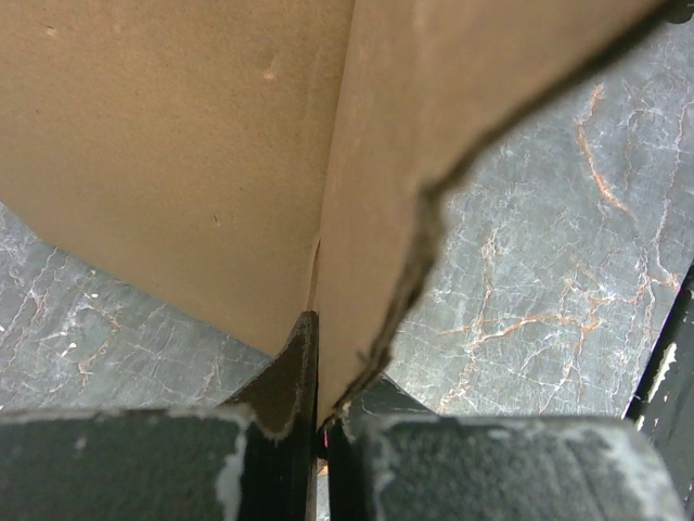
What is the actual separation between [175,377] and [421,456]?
0.261m

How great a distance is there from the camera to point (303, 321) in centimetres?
13.1

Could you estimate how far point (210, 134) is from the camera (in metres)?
0.112

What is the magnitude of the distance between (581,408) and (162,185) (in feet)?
0.883

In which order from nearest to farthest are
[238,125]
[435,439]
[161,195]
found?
[435,439]
[238,125]
[161,195]

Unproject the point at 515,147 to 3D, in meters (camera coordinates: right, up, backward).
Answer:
(0.127, 0.086, -0.359)

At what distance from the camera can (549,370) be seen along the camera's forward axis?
0.958ft

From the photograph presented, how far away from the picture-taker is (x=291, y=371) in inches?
3.74

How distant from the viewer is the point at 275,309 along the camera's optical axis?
0.182 meters

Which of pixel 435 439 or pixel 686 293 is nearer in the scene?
pixel 435 439

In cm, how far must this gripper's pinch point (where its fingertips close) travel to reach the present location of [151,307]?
17.0

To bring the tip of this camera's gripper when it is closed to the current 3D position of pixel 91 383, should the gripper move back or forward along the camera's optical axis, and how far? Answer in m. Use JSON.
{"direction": "forward", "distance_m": 0.109}

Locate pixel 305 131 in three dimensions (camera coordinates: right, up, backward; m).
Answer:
(-0.009, 0.027, -0.100)

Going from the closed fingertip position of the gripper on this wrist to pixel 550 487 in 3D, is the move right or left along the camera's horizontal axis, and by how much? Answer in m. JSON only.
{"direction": "right", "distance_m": 0.021}

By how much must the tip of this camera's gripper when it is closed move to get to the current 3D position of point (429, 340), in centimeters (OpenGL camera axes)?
(5.8, -3.0, -14.2)

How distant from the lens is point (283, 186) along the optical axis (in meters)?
0.117

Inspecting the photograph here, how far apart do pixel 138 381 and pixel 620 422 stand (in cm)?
27.2

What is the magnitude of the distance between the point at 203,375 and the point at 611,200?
308 mm

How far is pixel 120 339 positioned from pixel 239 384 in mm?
75

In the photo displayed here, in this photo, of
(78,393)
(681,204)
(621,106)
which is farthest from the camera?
(621,106)

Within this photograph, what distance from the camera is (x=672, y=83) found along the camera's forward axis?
0.405 m

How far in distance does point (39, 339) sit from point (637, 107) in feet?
1.528

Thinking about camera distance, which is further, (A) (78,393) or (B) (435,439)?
(A) (78,393)

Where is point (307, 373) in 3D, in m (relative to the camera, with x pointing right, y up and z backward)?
(-0.008, -0.023, -0.095)

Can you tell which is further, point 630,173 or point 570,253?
point 630,173

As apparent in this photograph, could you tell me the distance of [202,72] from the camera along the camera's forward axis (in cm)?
9.8

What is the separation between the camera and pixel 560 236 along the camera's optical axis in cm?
33.1
